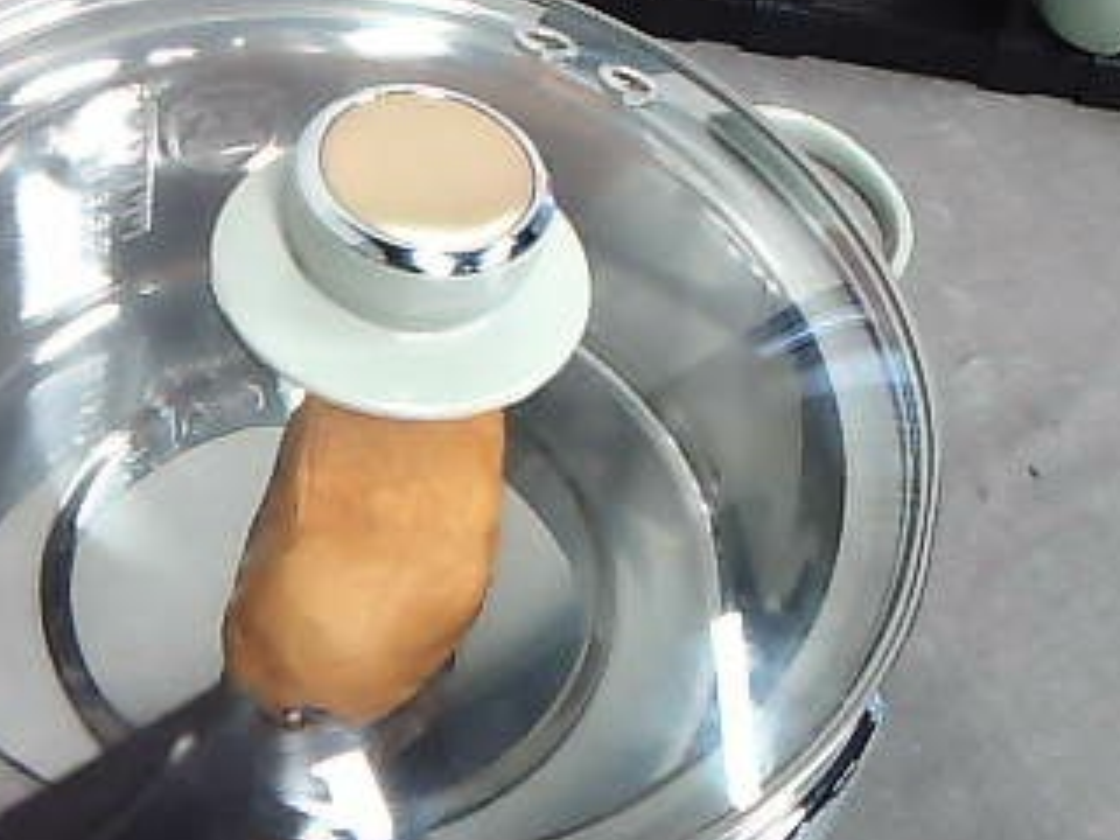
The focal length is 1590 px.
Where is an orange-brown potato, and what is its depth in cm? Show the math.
Position in the image: (369, 561)
Edge pixels: (250, 541), (489, 576)
Apparent size = √((489 - 250)² + (576 - 541)²) = 242 px
Actual size ≈ 5.2 cm
Depth = focal length × actual size / apparent size = 1590 × 5.2 / 242 = 34.2 cm
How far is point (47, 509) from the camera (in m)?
0.39
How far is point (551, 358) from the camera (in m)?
0.31
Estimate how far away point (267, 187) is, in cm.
30.4
